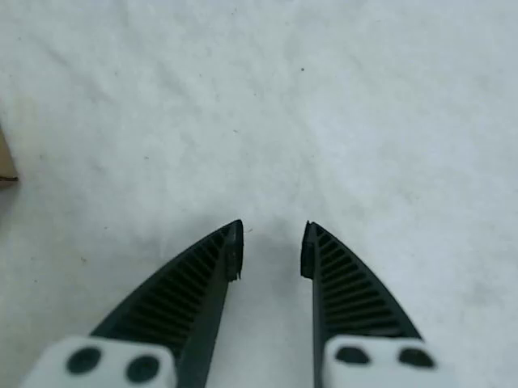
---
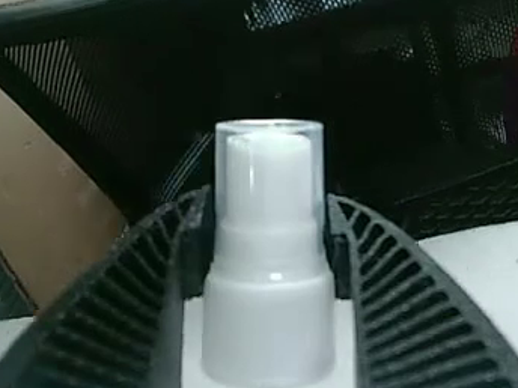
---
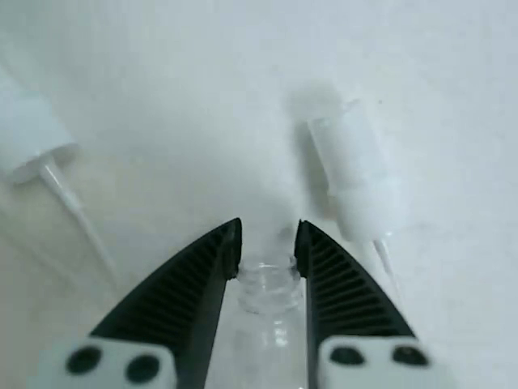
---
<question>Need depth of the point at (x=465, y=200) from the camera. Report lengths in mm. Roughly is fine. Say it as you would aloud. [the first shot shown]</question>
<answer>one hundred forty-one millimetres</answer>
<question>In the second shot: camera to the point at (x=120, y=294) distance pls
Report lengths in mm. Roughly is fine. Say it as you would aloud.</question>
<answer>one hundred eight millimetres</answer>
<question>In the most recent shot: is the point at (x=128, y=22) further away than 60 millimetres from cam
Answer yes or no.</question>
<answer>yes</answer>
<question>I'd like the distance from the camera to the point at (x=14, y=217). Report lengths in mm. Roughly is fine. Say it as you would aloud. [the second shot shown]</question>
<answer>nine hundred eighty-six millimetres</answer>
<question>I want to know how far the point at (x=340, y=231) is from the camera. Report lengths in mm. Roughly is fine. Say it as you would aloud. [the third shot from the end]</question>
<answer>one hundred forty-three millimetres</answer>
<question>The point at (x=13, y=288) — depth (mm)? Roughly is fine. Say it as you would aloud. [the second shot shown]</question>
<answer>one thousand seven millimetres</answer>
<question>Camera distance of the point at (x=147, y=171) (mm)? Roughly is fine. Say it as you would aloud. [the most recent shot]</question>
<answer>one hundred forty-four millimetres</answer>
